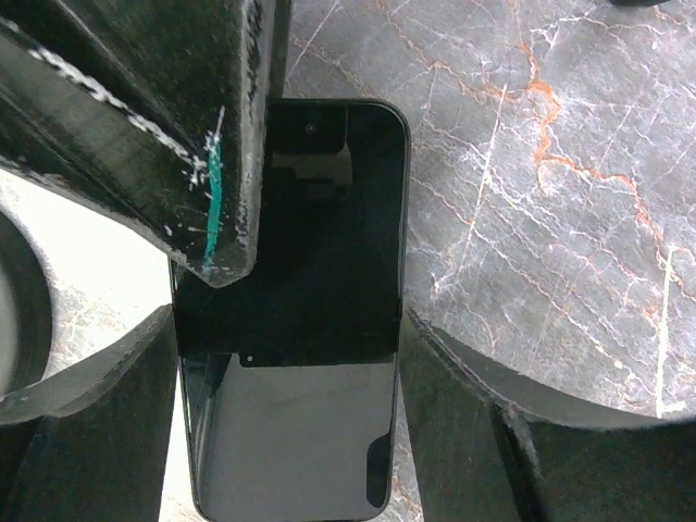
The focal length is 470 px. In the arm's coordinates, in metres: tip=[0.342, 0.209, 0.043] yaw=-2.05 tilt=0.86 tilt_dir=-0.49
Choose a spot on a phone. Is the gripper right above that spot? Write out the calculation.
Phone: pixel (287, 336)
Going straight down, the gripper lands at: (291, 315)
Offset right in the picture ≈ -0.001 m
Offset up in the picture ≈ -0.006 m
Picture right, in the arm's axes = (cos(yaw), sin(yaw)) = (cos(-2.05), sin(-2.05)) = (-0.461, -0.887)
Picture up, in the arm's axes = (-sin(yaw), cos(yaw)) = (0.887, -0.461)
Move = offset right * picture right + offset up * picture up = -0.001 * (-0.461, -0.887) + (-0.006) * (0.887, -0.461) = (-0.005, 0.004) m
Target = tip + move = (0.342, 0.209) + (-0.005, 0.004) = (0.337, 0.213) m
Length of the move = sqrt((-0.005)^2 + 0.004^2) = 0.006 m
Lined up (within 0.02 m)? 0.006 < 0.02, so yes
